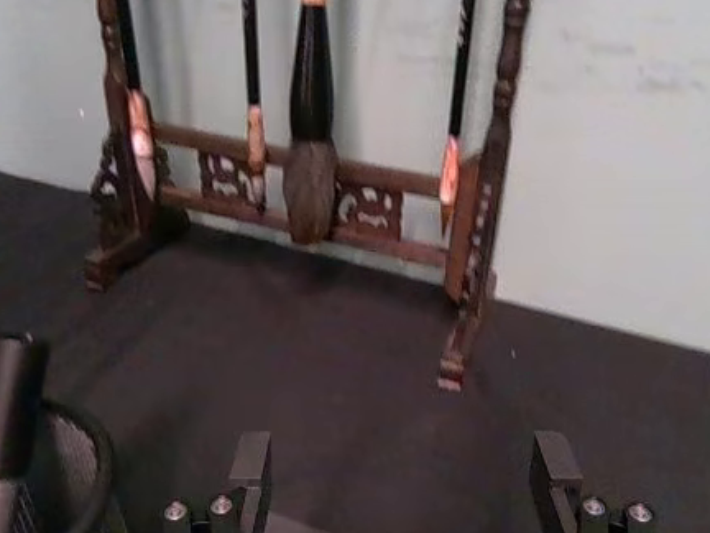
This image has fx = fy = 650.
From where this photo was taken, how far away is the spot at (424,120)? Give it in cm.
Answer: 40.8 cm
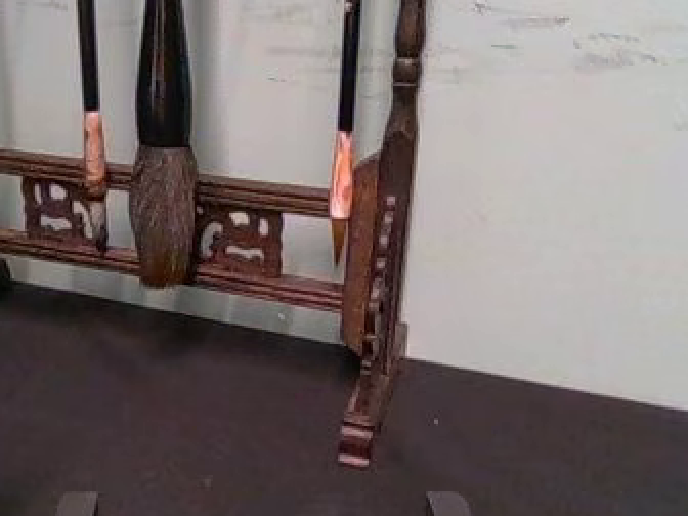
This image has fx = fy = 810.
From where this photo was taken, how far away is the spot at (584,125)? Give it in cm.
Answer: 37.4 cm
